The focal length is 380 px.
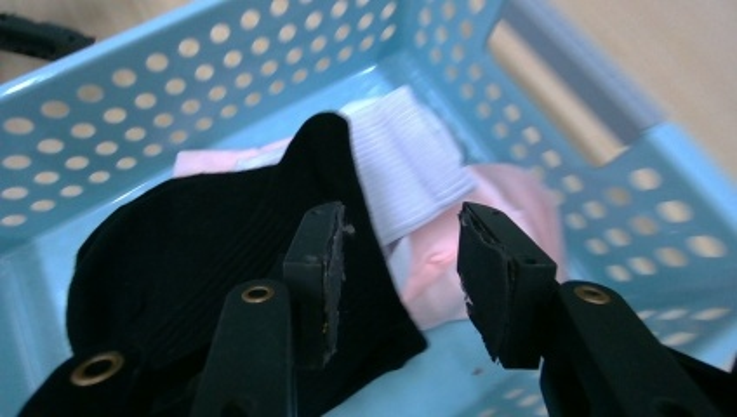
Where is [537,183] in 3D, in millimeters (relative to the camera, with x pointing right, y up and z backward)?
(87, 13, -191)

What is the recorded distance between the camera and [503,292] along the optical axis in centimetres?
7.6

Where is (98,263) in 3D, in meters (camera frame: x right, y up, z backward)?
(-0.131, -0.026, -0.182)

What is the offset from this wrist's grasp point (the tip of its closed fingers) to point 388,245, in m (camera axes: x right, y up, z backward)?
(0.001, -0.009, -0.066)

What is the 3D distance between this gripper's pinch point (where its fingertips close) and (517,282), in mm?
45

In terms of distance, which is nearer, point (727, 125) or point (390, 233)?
point (390, 233)

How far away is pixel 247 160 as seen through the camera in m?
0.20

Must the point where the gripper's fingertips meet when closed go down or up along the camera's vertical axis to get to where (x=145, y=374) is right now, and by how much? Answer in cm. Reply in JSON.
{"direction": "down", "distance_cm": 1.7}

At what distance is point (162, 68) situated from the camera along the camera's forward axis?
0.546 ft

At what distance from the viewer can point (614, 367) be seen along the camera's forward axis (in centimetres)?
5.2

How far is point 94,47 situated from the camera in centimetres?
14.9

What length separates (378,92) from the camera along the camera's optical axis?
236 mm

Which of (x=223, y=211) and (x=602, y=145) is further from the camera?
(x=223, y=211)

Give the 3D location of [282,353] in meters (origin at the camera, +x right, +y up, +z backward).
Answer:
(-0.013, -0.021, -0.056)

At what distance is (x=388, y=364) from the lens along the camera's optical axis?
16.1 centimetres

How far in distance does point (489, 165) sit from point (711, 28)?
194 mm

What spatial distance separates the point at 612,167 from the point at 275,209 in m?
0.14

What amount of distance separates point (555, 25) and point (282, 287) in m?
0.15

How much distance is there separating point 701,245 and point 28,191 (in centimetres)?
28.7

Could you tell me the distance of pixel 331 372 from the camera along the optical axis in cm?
15.6

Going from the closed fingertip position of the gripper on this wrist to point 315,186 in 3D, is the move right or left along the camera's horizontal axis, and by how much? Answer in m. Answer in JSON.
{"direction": "left", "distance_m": 0.033}

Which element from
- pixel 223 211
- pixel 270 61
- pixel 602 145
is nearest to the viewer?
pixel 602 145

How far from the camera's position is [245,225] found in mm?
170

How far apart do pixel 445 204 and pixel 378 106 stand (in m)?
0.06

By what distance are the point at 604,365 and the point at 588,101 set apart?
12.7 cm

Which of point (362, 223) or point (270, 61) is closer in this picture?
point (362, 223)

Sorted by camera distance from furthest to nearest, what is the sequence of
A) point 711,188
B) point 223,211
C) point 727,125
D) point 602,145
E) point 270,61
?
point 727,125 > point 270,61 > point 223,211 > point 602,145 > point 711,188
